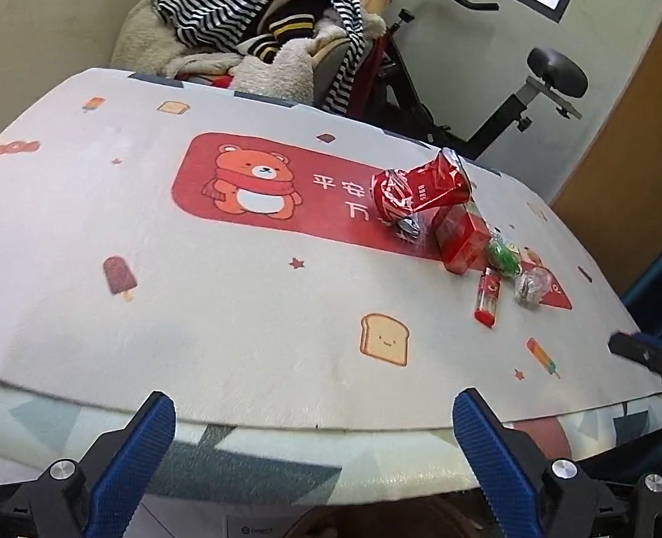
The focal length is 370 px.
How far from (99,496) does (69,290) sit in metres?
0.206

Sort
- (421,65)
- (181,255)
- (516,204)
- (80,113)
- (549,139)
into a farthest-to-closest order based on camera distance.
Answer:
1. (421,65)
2. (549,139)
3. (516,204)
4. (80,113)
5. (181,255)

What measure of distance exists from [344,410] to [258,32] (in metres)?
0.856

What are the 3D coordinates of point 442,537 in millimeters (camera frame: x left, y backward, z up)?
(-143, -349, -324)

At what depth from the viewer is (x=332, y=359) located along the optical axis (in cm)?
25.0

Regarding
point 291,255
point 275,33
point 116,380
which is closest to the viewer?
point 116,380

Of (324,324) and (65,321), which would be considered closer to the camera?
(65,321)

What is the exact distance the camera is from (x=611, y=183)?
64.3 centimetres

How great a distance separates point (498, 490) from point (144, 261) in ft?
0.862

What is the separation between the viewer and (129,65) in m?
0.737

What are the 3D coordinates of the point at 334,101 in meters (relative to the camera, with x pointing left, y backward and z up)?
(-0.012, -0.805, 0.392)

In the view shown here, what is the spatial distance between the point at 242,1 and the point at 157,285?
2.606 ft

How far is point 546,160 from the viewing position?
3.855 ft

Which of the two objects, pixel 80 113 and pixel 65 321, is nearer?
pixel 65 321

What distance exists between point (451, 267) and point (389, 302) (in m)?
0.104

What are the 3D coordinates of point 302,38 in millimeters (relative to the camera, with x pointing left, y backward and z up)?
(57, -702, 512)

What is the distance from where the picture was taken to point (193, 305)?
24.2 cm

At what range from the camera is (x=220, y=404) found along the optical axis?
20.0 centimetres

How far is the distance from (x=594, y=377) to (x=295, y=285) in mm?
362

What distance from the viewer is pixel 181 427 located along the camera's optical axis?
0.600 feet

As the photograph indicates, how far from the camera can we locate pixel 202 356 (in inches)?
8.55

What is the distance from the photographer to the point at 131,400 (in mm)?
180
